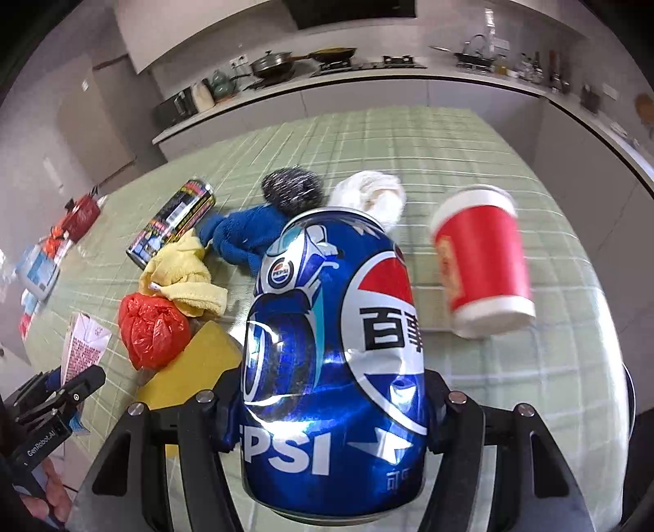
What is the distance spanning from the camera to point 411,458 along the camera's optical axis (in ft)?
0.200

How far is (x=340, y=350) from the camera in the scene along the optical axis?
0.249ft

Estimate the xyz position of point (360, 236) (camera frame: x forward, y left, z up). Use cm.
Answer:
(9.7, -1.2, 1.8)

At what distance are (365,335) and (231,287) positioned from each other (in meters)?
0.170

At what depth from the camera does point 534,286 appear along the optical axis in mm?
151

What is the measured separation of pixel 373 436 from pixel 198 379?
0.131 m

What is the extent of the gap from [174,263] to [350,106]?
153.9 cm

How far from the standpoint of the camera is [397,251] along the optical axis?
0.338 feet

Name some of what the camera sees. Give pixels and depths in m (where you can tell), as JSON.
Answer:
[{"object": "red plastic bag", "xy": [153, 331], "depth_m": 0.156}, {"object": "red paper cup", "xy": [482, 261], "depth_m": 0.119}, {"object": "dented blue Pepsi can", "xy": [335, 368], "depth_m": 0.073}, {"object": "carton", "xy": [83, 348]}]

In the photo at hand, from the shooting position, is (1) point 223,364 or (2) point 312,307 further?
(1) point 223,364

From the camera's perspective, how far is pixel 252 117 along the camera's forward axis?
1.380 m

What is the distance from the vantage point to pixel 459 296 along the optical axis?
127 millimetres

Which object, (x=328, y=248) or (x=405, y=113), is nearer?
(x=328, y=248)

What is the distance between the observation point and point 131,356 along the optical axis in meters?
0.157

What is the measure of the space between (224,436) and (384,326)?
6.3 cm

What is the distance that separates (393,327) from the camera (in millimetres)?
81

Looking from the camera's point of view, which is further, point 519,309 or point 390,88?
point 390,88

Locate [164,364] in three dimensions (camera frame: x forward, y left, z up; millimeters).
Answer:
(152, 124, -62)
